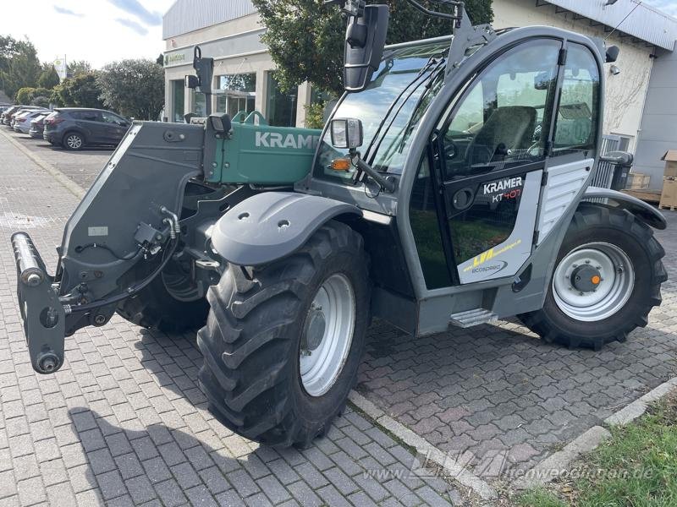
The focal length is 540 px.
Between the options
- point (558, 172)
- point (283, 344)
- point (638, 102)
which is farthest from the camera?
point (638, 102)

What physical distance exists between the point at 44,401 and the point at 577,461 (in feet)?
10.9

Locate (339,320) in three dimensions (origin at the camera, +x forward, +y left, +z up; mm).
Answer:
(3488, -8, -434)

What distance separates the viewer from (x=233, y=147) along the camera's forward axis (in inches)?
149

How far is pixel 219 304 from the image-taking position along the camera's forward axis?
2.80 meters

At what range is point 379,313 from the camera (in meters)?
3.70

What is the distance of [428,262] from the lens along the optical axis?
11.6 feet

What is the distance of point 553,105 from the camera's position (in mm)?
3846

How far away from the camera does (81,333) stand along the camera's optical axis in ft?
15.0

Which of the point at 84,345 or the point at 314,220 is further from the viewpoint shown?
the point at 84,345

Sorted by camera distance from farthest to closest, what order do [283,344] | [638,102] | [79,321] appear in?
[638,102] → [79,321] → [283,344]

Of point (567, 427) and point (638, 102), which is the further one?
point (638, 102)

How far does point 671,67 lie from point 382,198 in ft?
57.6

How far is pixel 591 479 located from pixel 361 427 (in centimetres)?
133

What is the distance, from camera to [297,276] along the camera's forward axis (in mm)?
2811

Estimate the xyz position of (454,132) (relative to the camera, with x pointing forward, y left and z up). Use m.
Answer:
(3.42, -0.73, 0.77)

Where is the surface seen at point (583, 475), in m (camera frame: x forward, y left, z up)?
(3.01, -1.36, -1.24)

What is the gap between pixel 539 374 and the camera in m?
4.25

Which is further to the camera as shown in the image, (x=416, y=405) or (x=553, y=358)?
(x=553, y=358)

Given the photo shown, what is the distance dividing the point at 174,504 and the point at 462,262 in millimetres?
2271

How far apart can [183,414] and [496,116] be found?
111 inches

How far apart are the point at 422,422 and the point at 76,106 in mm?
39671

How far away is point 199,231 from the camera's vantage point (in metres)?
3.67
